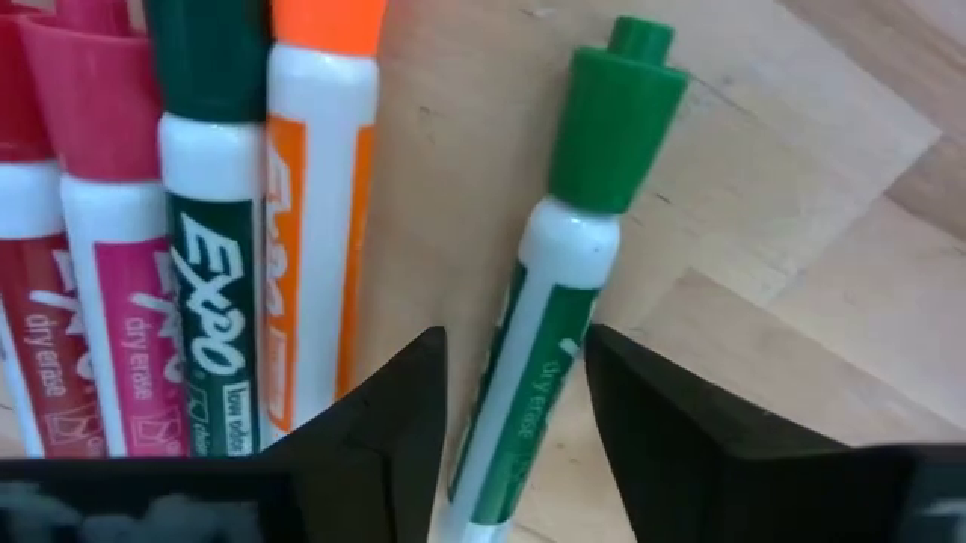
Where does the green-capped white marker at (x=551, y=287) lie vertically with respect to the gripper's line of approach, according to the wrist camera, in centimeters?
2.1 centimeters up
